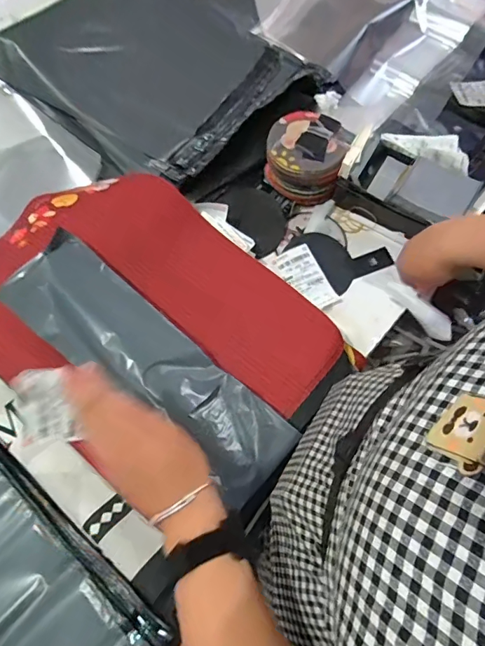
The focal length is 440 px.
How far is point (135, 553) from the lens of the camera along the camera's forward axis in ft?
1.744

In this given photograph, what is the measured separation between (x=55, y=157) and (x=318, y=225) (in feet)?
1.792

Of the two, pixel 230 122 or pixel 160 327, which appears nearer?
pixel 160 327

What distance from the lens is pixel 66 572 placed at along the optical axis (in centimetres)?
55.2

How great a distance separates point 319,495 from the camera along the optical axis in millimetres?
400

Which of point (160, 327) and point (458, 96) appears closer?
point (160, 327)

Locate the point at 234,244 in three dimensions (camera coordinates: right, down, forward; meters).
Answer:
(-0.013, -0.129, 0.727)

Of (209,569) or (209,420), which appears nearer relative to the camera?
(209,569)

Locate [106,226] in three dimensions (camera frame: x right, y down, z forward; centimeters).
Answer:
(-22.4, -15.8, 72.4)

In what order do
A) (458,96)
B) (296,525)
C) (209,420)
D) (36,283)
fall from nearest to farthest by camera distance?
1. (296,525)
2. (209,420)
3. (36,283)
4. (458,96)

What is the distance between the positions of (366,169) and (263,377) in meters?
0.435

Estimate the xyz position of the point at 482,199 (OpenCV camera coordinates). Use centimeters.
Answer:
(49.7, -25.5, 91.5)

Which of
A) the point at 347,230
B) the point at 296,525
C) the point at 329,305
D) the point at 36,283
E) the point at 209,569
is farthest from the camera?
the point at 347,230

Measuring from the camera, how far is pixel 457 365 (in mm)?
257

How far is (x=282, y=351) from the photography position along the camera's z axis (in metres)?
0.649

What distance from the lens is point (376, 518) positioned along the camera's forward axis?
0.220m

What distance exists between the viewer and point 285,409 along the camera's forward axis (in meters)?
0.603

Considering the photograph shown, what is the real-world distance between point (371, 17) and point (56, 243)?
2.982 ft

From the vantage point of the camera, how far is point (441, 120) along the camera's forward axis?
0.934m

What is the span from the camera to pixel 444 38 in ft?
3.251

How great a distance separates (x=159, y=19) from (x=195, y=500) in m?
1.077

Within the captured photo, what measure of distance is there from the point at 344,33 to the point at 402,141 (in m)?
0.442

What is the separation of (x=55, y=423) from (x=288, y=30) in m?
1.057
